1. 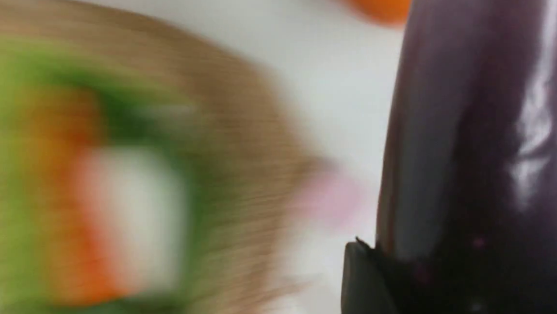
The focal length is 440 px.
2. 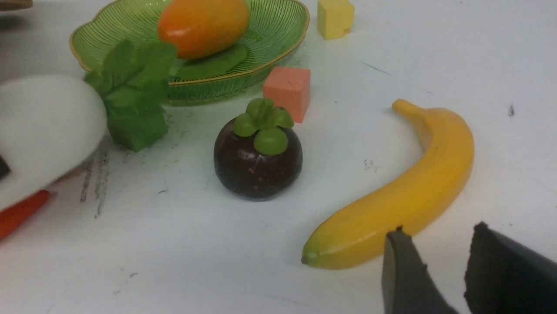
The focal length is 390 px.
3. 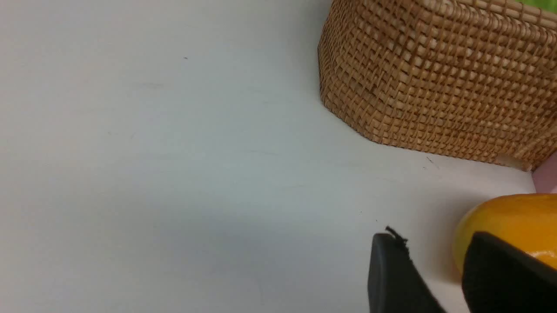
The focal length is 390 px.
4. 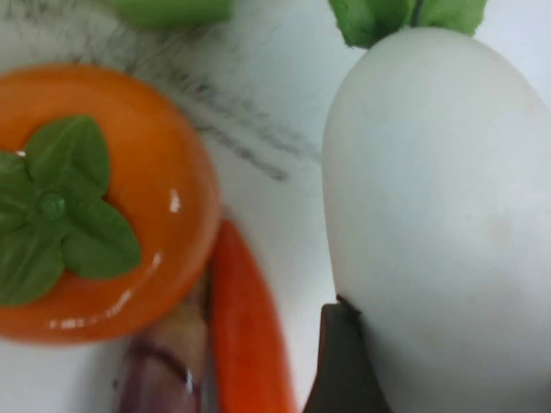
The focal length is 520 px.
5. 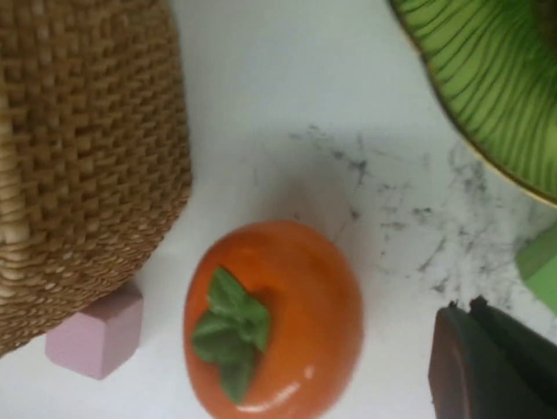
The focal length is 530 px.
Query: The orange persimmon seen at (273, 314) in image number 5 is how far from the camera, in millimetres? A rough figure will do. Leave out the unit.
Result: 194
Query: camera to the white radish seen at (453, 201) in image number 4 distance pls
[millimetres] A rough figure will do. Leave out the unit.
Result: 98
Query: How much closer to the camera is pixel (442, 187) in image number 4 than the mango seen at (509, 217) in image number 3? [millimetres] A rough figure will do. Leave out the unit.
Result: 118
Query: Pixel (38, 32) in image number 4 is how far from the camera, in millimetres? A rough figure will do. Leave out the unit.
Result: 183
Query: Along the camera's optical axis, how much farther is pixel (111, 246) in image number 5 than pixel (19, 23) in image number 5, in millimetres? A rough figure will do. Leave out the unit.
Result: 53
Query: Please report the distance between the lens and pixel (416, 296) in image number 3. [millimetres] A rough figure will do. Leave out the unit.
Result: 82
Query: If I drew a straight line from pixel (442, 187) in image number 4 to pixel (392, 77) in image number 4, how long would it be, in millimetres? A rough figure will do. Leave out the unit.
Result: 27
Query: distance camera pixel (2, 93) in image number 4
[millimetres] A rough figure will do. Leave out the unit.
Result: 131
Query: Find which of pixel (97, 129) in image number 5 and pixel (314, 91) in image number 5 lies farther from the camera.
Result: pixel (314, 91) in image number 5
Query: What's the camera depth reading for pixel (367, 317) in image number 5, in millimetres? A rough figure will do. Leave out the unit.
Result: 251
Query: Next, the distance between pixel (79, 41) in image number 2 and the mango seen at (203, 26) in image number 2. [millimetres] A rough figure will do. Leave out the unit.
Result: 127
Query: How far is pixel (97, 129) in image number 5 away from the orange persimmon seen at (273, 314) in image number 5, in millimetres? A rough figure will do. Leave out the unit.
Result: 95
